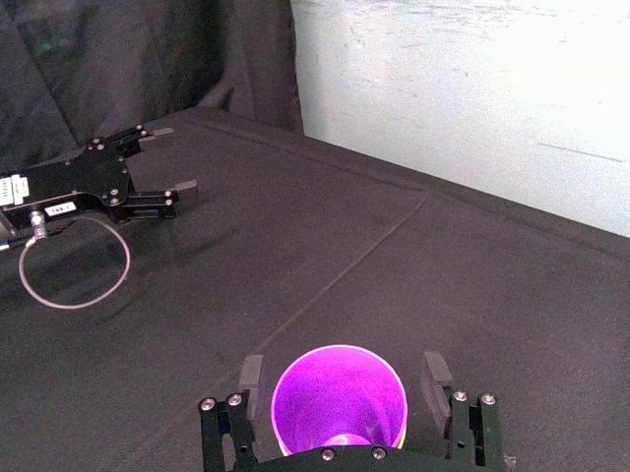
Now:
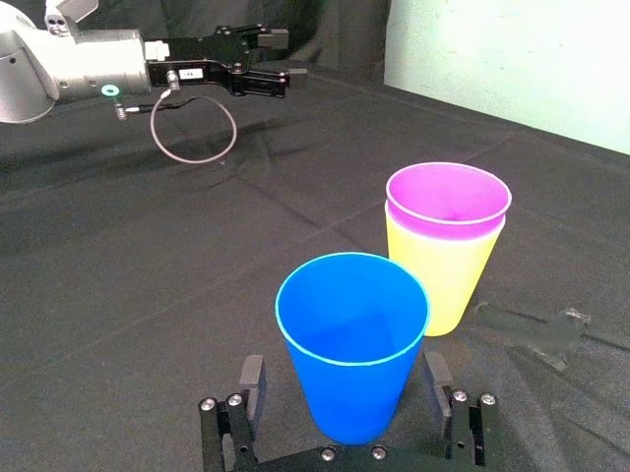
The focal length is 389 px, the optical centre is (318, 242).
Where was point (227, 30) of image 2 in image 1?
[100, 144]
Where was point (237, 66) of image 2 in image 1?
[114, 194]
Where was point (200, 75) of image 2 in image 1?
[72, 207]
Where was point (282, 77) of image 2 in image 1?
[168, 197]
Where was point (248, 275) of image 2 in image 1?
[155, 455]
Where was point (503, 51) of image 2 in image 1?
[414, 80]
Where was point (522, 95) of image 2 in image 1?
[438, 122]
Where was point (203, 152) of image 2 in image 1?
[103, 262]
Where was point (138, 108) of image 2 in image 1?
[8, 245]
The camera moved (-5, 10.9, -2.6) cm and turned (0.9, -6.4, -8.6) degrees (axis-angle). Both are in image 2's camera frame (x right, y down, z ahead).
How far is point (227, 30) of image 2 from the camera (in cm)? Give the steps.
Match in image 1: (100, 144)
Lens distortion: small
Without the rotation = (100, 144) rotated by (-0.9, 6.4, 8.6) degrees = (170, 129)
Parallax in y = 129 - 30 = 99 px
Pixels from centre = 129 - 242 = -113 px
Depth = (focal length * move down - pixels from centre * move ahead) / parallax = (389 * 10.9 - (-113) * (-2.6)) / 99 = (4240.1 - 293.8) / 99 = 3946.3 / 99 = 39.9 cm
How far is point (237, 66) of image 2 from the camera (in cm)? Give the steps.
Match in image 1: (114, 194)
Lens distortion: small
Without the rotation = (114, 194) rotated by (-0.9, 6.4, 8.6) degrees = (175, 177)
Parallax in y = 177 - 66 = 111 px
Pixels from centre = 177 - 242 = -65 px
Depth = (focal length * move down - pixels from centre * move ahead) / parallax = (389 * 10.9 - (-65) * (-2.6)) / 111 = (4240.1 - 169) / 111 = 4071.1 / 111 = 36.7 cm
